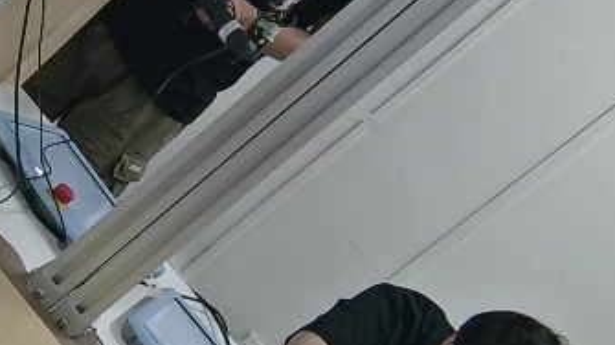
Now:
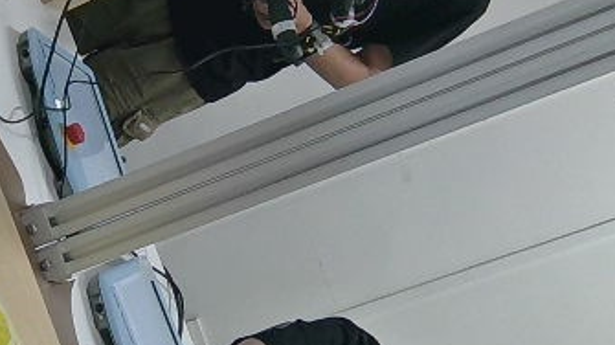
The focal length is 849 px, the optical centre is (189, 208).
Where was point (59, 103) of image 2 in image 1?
[39, 170]
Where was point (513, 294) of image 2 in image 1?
[544, 209]
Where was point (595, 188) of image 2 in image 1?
[587, 81]
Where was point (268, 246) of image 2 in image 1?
[294, 242]
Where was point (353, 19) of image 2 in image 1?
out of view
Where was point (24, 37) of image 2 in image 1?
out of view
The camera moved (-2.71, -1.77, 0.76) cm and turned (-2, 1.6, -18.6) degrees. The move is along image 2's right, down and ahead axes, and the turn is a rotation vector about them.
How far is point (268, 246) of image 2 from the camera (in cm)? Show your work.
In image 1: (294, 242)
Lens distortion: small
Without the rotation = (294, 242) rotated by (2, -1.6, 18.6) degrees = (259, 241)
Disparity in x = 259 - 268 = -9 px, too small to triangulate
Depth ≈ 264.8 cm
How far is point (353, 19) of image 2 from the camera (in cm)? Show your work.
In image 1: out of view, so can't triangulate
Depth ≈ 130.4 cm
